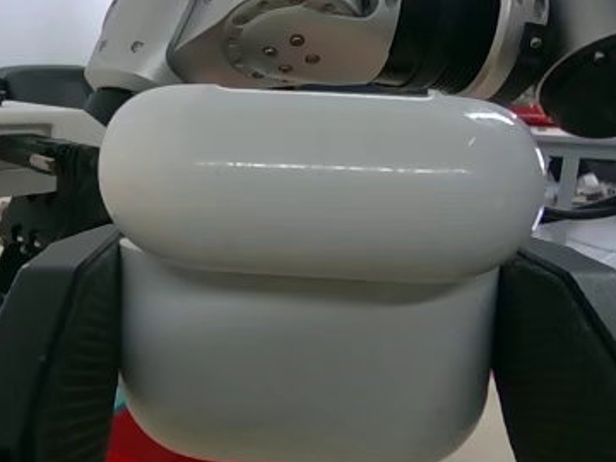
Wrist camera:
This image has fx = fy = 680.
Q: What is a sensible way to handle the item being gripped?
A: Hold it gently but firmly by its sides, since its smooth surface could slip or get scratched.
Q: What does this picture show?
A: A glossy white rounded case is held up close between two dark gripper fingers, with a silver and black robot arm behind it.
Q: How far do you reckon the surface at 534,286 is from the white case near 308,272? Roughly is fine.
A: 1in.
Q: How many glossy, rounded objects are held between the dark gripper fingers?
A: One
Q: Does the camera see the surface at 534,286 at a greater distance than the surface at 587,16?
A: No.
